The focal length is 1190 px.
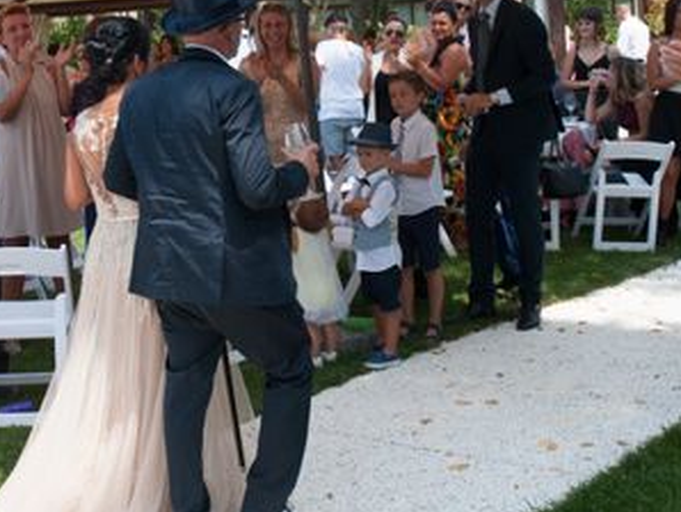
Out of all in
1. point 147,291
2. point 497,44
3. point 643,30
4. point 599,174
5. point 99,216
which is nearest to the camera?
point 147,291

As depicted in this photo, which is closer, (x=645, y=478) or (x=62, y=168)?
(x=645, y=478)

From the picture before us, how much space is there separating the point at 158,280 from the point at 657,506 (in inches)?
79.5

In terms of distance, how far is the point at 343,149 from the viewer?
40.5 ft

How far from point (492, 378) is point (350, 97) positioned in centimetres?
710

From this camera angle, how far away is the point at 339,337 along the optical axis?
267 inches

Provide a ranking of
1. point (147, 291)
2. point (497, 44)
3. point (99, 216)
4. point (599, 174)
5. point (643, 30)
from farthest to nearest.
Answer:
point (643, 30) > point (599, 174) > point (497, 44) > point (99, 216) > point (147, 291)

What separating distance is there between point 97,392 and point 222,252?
932 millimetres

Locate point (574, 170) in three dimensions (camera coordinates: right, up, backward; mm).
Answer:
(1807, 673, -9341)

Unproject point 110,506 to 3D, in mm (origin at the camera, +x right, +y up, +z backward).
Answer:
(-806, -872, -4184)

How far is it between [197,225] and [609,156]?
6.35 metres

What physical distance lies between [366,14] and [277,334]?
20.7 meters

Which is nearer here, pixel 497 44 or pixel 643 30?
pixel 497 44

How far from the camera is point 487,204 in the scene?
709 cm

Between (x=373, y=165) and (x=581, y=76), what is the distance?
5.91 metres

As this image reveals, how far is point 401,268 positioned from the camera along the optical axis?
678cm

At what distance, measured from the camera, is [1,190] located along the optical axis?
745 centimetres

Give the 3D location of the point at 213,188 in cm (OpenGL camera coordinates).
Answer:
(-40, 21, -371)

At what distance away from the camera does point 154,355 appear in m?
4.30

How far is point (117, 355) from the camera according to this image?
14.1 feet

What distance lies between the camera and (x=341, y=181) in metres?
6.75

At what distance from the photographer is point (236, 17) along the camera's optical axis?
379 cm

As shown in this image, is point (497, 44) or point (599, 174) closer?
point (497, 44)
